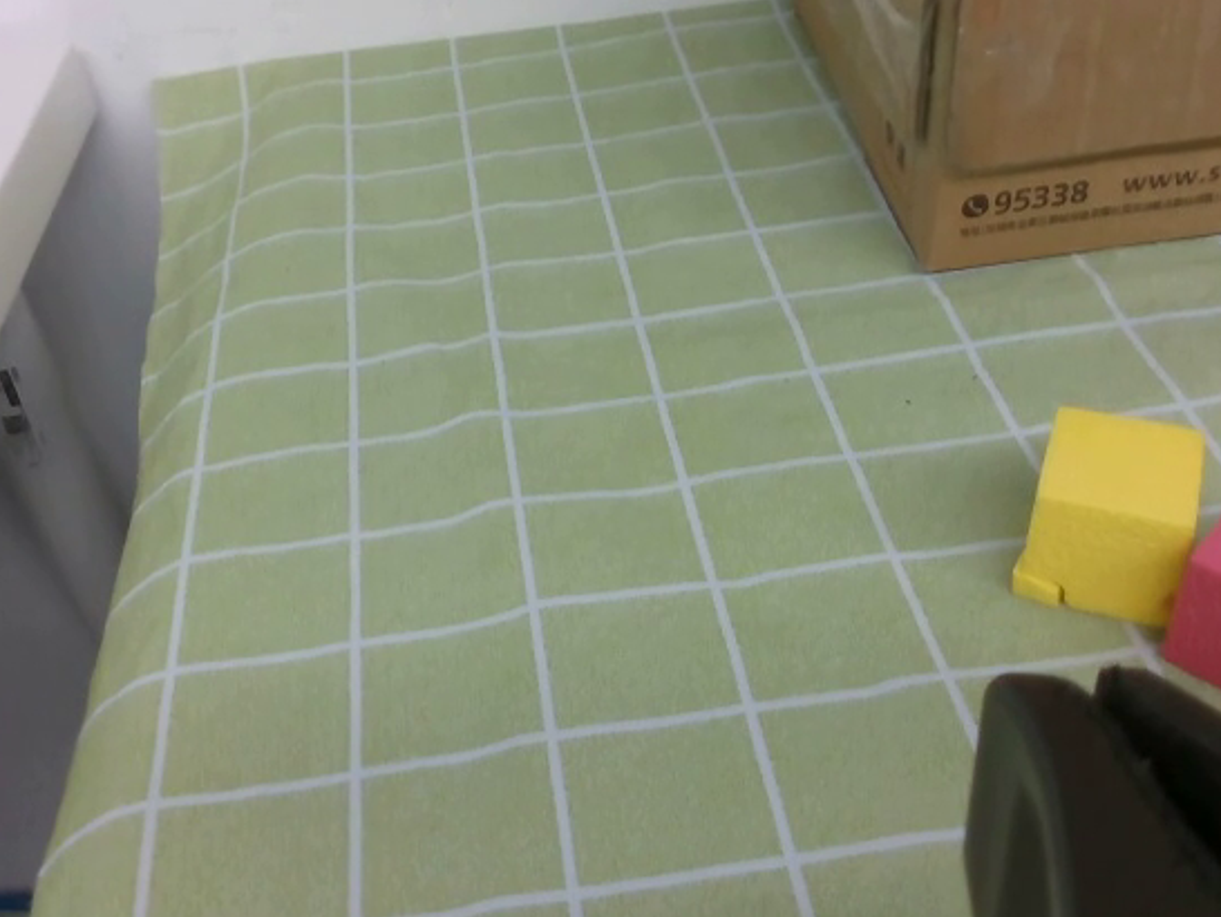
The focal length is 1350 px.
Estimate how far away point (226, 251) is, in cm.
52.5
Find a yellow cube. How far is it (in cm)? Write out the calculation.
Position in the image: (1114, 515)
Endpoints: (1092, 612), (1136, 418)
Size in pixels = sqrt((1136 - 1092)^2 + (612 - 418)^2) = 199 px
Physical size ≈ 5.1 cm
Depth = focal length * physical size / size in pixels = 1350 * 5.1 / 199 = 34.6 cm
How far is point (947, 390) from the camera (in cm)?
41.8
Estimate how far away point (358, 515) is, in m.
0.403
